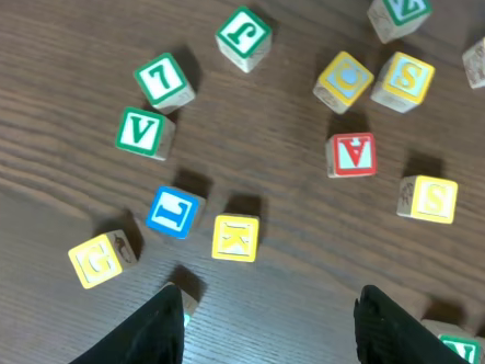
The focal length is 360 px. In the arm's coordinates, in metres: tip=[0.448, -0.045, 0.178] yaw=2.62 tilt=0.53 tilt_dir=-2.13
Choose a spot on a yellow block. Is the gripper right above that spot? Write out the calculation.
Yellow block: at (235, 236)
Where the gripper would land: (260, 243)
Gap right in the picture ≈ -0.017 m
Gap up in the picture ≈ 0.005 m
Picture right, in the arm's axes = (cos(yaw), sin(yaw)) = (cos(2.62), sin(2.62)) = (-0.867, 0.498)
Picture up, in the arm's axes = (-sin(yaw), cos(yaw)) = (-0.498, -0.867)
Move = gap right × picture right + gap up × picture up = -0.017 × (-0.867, 0.498) + 0.005 × (-0.498, -0.867) = (0.012, -0.013) m
Target = tip + move = (0.448, -0.045) + (0.012, -0.013) = (0.460, -0.058) m
Length of the move = √(0.012² + (-0.013)²) = 0.018 m
Lined up (within 0.02 m)? 0.018 < 0.02, so yes
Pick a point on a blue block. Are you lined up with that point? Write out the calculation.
Blue block: at (174, 205)
Where the gripper would land: (260, 243)
Gap right in the picture ≈ -0.060 m
Gap up in the picture ≈ 0.027 m
Picture right, in the arm's axes = (cos(yaw), sin(yaw)) = (cos(2.62), sin(2.62)) = (-0.867, 0.498)
Picture up, in the arm's axes = (-sin(yaw), cos(yaw)) = (-0.498, -0.867)
Move = gap right × picture right + gap up × picture up = -0.060 × (-0.867, 0.498) + 0.027 × (-0.498, -0.867) = (0.039, -0.053) m
Target = tip + move = (0.448, -0.045) + (0.039, -0.053) = (0.487, -0.098) m
Length of the move = √(0.039² + (-0.053)²) = 0.066 m
Lined up (within 0.02 m)? 0.066 ≥ 0.02, so no
